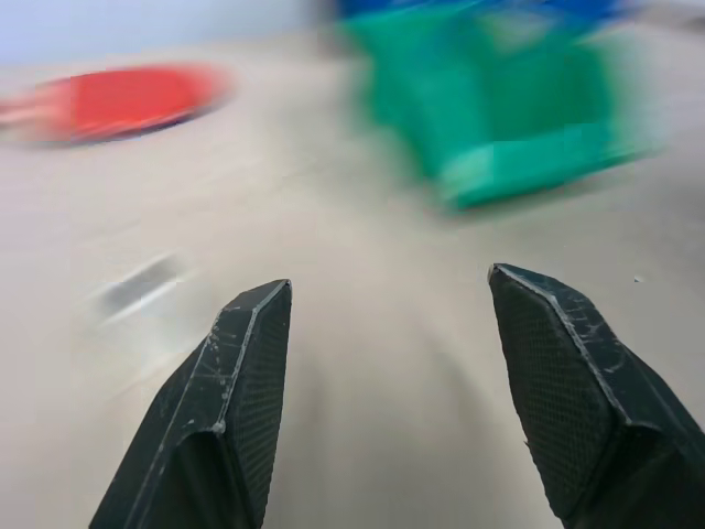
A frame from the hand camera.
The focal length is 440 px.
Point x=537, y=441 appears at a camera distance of 7.8 centimeters.
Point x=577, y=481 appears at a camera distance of 6.5 centimeters.
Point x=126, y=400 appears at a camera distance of 16.0 centimeters.
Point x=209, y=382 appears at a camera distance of 6.4 centimeters.
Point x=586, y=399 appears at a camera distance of 6.3 centimeters.
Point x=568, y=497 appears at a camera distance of 6.8 centimeters.
